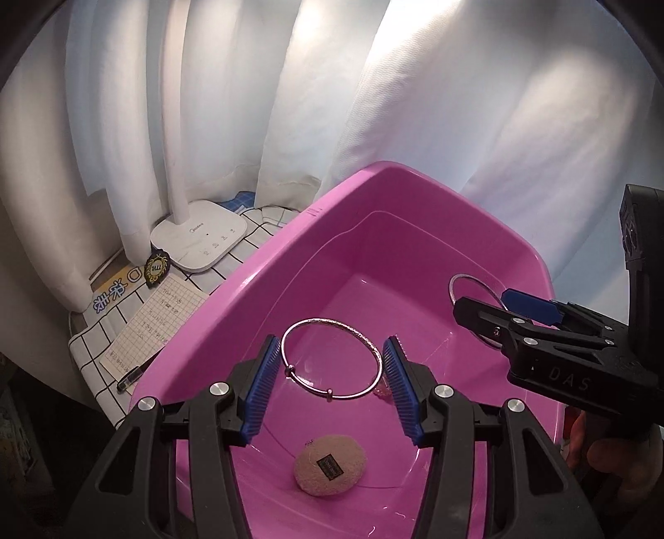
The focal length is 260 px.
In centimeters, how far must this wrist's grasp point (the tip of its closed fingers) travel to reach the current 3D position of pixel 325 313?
21.4

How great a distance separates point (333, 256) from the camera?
0.262 metres

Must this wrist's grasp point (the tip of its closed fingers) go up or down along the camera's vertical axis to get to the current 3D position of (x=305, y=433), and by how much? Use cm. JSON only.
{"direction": "down", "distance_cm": 13.7}

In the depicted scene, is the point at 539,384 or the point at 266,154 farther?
the point at 266,154

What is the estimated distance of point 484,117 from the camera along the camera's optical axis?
0.218 metres

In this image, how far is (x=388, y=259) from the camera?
36.3cm

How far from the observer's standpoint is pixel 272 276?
0.506 feet

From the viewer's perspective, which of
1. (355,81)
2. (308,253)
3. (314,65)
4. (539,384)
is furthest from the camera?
(355,81)

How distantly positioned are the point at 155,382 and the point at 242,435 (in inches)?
2.34

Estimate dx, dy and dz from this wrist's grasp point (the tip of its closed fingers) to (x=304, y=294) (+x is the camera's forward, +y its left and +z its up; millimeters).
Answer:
(104, 25, 20)

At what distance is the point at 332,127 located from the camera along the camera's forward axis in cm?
32.4

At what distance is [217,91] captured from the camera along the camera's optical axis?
10.31 inches

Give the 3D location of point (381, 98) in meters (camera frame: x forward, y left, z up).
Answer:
(0.182, -0.043, 0.158)

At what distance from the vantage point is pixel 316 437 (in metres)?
0.242

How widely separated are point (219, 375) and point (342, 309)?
0.235 m

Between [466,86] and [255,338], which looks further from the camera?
[466,86]

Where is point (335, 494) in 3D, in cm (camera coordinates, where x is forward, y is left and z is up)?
(18.4, -0.3, -21.5)

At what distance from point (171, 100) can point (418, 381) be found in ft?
1.228

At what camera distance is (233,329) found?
0.438 ft

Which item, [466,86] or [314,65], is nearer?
[466,86]

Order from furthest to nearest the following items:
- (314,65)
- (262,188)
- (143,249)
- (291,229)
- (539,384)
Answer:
(262,188) > (143,249) > (314,65) > (291,229) > (539,384)

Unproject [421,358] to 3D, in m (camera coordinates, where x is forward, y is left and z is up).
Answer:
(0.336, -0.126, -0.115)

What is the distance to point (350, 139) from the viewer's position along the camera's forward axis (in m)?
0.221

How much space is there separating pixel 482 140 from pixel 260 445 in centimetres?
43.0

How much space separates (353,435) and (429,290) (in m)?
0.229

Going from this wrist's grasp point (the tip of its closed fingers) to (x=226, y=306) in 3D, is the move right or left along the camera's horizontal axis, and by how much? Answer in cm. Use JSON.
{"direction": "left", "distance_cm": 5.3}

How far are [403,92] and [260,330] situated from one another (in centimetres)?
23.3
